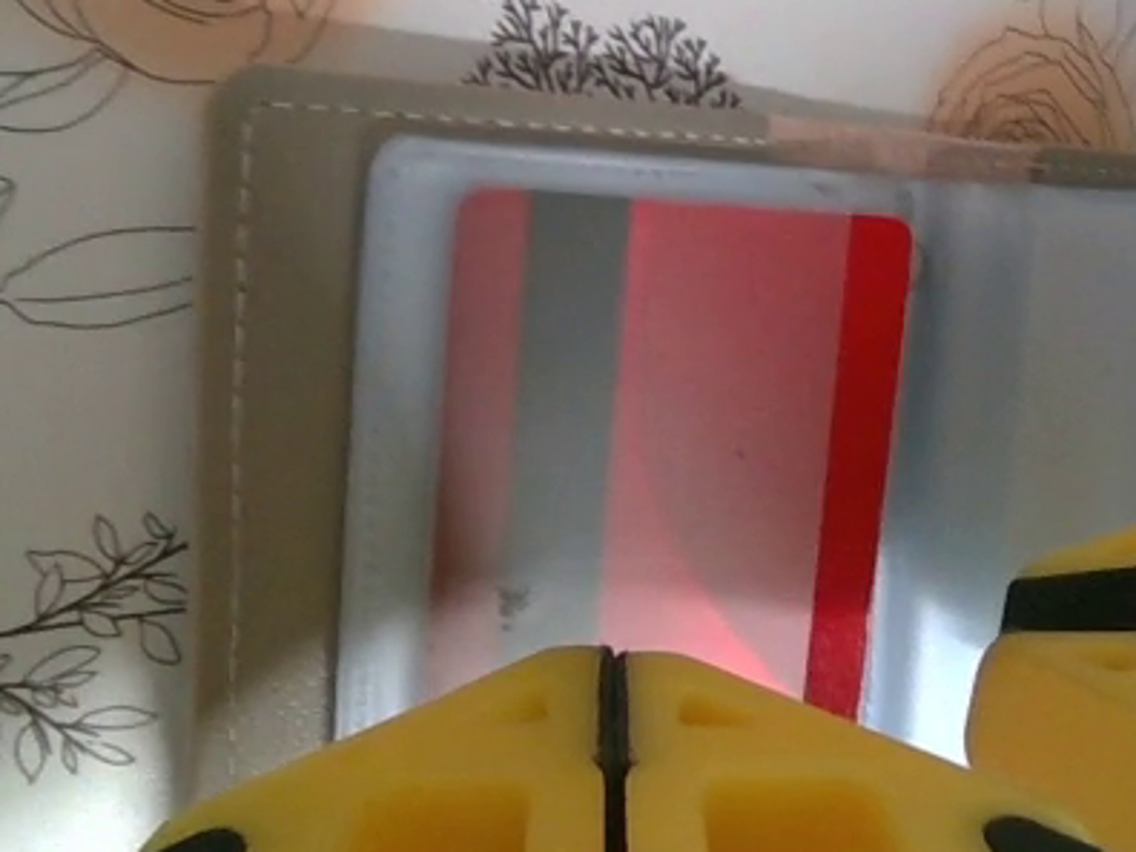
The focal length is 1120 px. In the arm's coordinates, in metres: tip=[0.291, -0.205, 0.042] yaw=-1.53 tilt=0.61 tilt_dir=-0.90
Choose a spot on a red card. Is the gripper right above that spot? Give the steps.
Red card: at (727, 437)
Where the gripper would land: (523, 630)
Gap right in the picture ≈ 0.023 m
Gap up in the picture ≈ 0.017 m
Picture right, in the arm's axes = (cos(yaw), sin(yaw)) = (cos(-1.53), sin(-1.53)) = (0.041, -0.999)
Picture up, in the arm's axes = (-sin(yaw), cos(yaw)) = (0.999, 0.041)
Move = gap right × picture right + gap up × picture up = 0.023 × (0.041, -0.999) + 0.017 × (0.999, 0.041) = (0.018, -0.022) m
Target = tip + move = (0.291, -0.205) + (0.018, -0.022) = (0.309, -0.227) m
Length of the move = √(0.018² + (-0.022)²) = 0.028 m
Lined up (within 0.02 m)? 0.028 ≥ 0.02, so no
